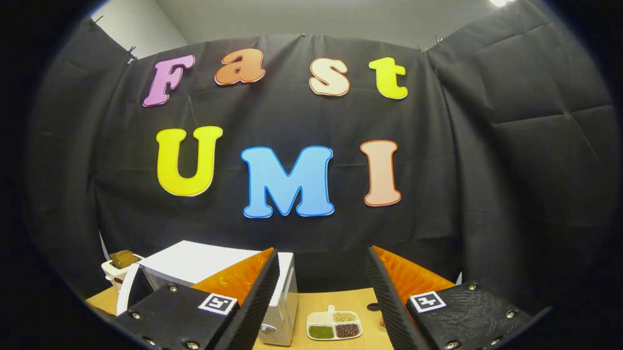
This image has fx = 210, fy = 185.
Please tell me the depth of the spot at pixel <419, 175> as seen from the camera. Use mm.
740 mm.
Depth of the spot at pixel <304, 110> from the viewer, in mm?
733 mm.
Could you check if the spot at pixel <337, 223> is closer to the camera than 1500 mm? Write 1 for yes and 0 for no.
1
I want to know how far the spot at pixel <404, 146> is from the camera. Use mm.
754 mm.
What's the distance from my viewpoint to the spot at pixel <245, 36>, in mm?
735 mm.
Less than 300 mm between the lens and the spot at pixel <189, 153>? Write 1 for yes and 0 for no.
0
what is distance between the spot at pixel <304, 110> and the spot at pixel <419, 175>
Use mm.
557 mm.
